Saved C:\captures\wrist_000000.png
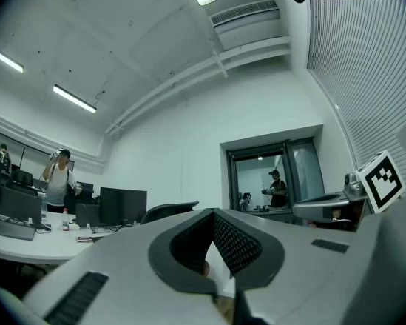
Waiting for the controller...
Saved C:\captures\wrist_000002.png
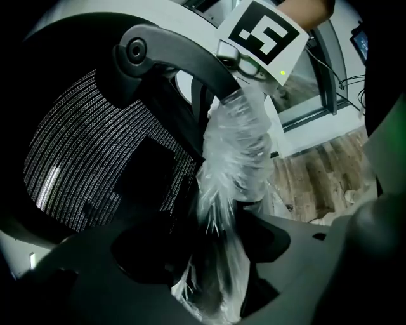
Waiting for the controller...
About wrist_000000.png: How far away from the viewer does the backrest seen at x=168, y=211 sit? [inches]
about 17.2 inches
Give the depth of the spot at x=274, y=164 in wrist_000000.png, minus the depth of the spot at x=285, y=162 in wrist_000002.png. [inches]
13.4 inches
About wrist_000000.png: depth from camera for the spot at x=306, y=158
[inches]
about 41.2 inches
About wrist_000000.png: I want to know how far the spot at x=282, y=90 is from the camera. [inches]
about 41.2 inches
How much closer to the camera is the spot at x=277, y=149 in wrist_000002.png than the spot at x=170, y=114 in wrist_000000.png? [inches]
41.6 inches
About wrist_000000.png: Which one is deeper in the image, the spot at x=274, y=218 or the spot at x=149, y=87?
the spot at x=149, y=87
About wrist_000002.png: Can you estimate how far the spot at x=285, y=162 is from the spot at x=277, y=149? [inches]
about 7.7 inches
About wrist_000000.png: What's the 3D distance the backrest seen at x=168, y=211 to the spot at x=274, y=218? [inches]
about 48.2 inches
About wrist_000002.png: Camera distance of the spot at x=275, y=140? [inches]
about 33.9 inches
